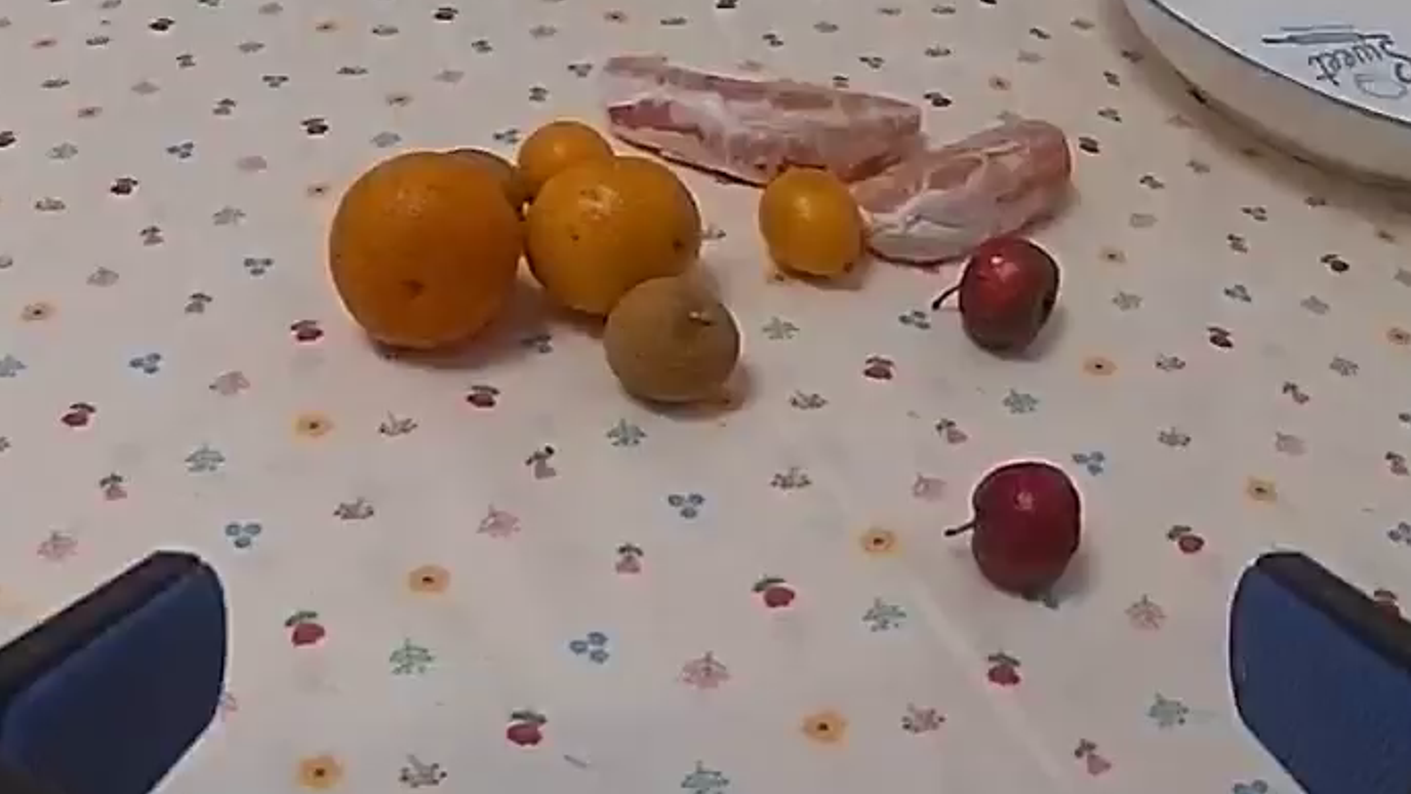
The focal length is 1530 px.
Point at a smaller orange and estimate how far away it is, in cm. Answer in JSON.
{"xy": [813, 228], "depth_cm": 36.2}
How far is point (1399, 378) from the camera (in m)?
0.354
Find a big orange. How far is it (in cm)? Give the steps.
Location: (425, 236)
Edges: (425, 152), (425, 349)
Size in the image = 349 - 152 = 197 px
Real size ≈ 4.2 cm
Depth = focal length · real size / size in the image = 1530 · 4.2 / 197 = 32.6 cm
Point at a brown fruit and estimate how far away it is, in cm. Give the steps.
Location: (665, 339)
Edges: (631, 289), (712, 397)
Size in the image = √((712 - 631)² + (397 - 289)²) = 135 px
Real size ≈ 2.8 cm
Depth = focal length · real size / size in the image = 1530 · 2.8 / 135 = 31.7 cm
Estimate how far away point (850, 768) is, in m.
0.254
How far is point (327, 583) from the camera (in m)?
0.277
